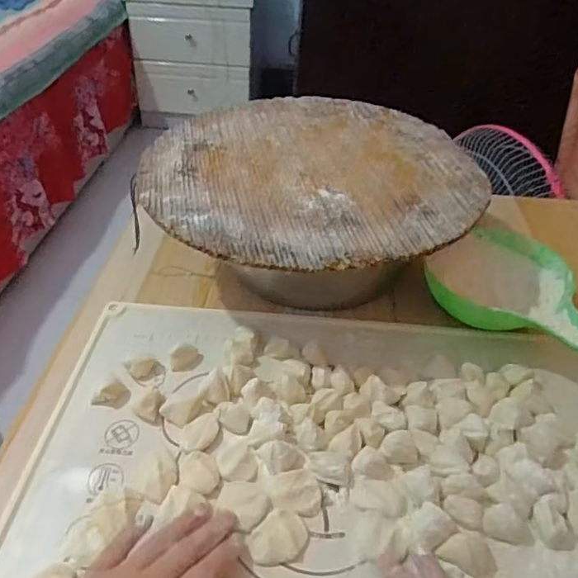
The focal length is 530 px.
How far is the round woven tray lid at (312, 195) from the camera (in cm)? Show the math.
Endpoints: (134, 184), (490, 184)
Actual size ≈ 38.7 cm
Size in the image = 490 − 134 = 356 px
Depth = focal length × actual size / size in the image = 530 × 38.7 / 356 = 57.6 cm
